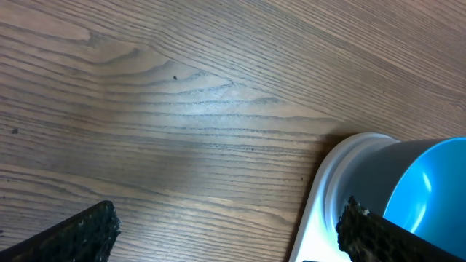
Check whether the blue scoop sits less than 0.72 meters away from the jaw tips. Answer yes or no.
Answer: Yes.
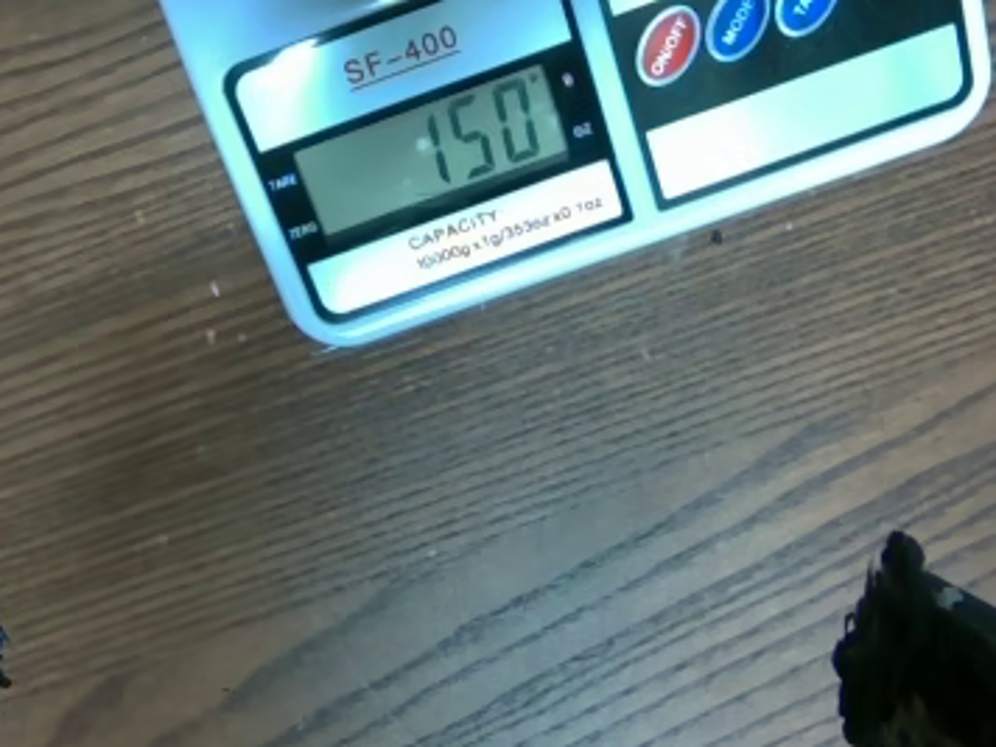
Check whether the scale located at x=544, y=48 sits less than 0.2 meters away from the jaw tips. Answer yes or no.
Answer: Yes.
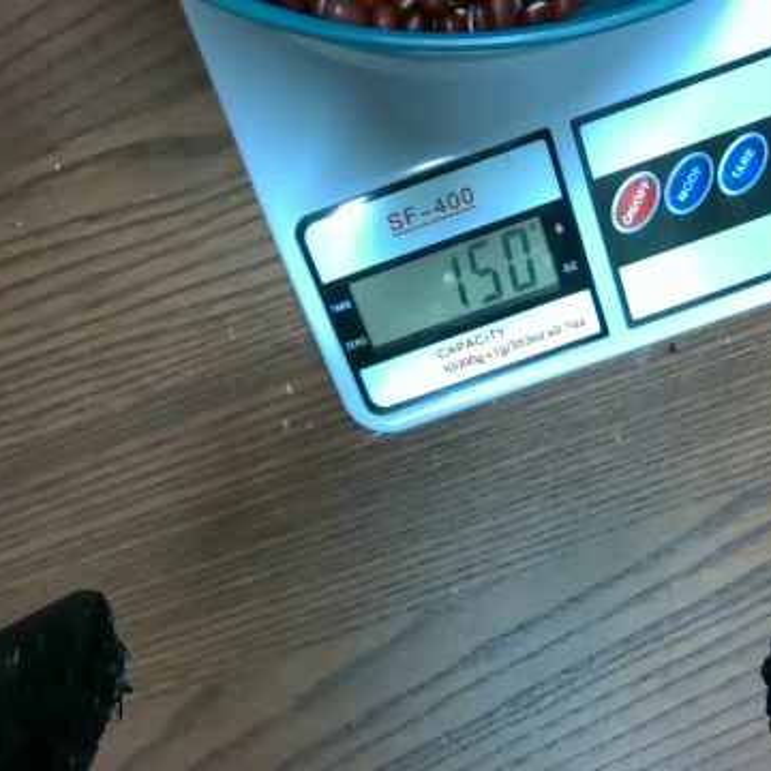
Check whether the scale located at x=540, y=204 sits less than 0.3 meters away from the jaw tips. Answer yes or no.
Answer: Yes.
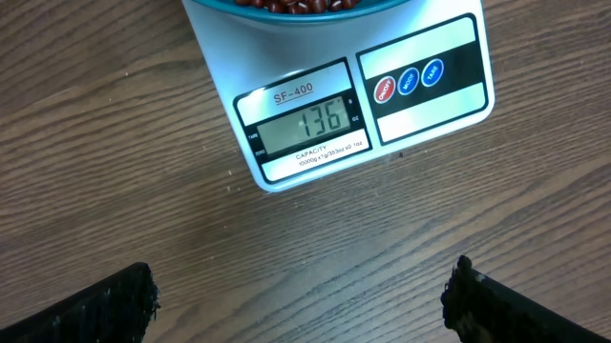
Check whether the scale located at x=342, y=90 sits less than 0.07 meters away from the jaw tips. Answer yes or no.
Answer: No.
